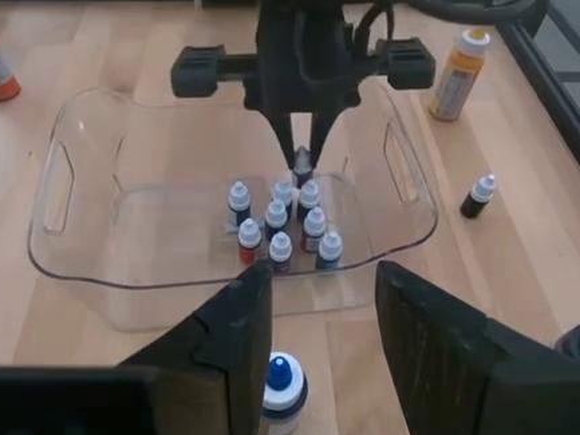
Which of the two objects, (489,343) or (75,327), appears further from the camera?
(75,327)

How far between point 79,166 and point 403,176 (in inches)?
12.82

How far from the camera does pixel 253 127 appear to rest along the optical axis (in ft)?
1.564

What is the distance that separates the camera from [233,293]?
0.281 feet

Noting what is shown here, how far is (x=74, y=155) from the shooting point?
43.3 cm

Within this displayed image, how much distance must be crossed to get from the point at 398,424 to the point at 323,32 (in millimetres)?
266

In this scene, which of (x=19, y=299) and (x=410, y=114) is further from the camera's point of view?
(x=410, y=114)

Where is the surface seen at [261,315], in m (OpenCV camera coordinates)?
(-0.006, 0.020, 0.088)

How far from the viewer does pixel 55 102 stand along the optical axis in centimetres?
48.6

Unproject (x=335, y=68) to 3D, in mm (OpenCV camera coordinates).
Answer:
(28, -90, 266)

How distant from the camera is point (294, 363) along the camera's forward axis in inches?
9.38

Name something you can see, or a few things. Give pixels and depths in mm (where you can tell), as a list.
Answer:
- clear rectangular plastic tray (81, 252)
- blue-capped bottle (280, 392): 231 mm

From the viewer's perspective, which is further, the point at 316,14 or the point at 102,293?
the point at 102,293

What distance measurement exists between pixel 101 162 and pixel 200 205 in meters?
0.117

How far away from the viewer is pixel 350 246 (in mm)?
392

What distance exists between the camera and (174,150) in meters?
0.450

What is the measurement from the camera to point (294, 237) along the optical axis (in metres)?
0.389

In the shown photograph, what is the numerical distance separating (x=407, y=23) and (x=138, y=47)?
0.375m
